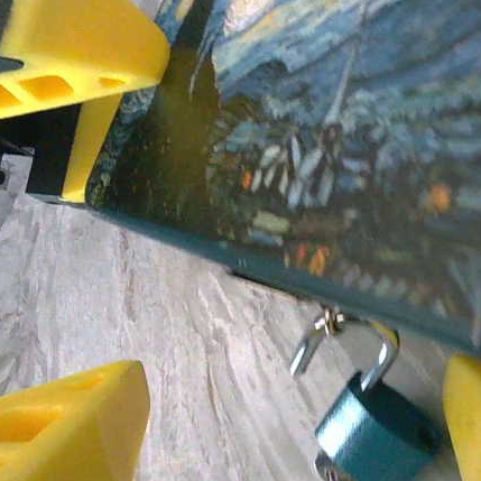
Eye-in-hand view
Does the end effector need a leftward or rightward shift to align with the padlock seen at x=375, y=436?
Right
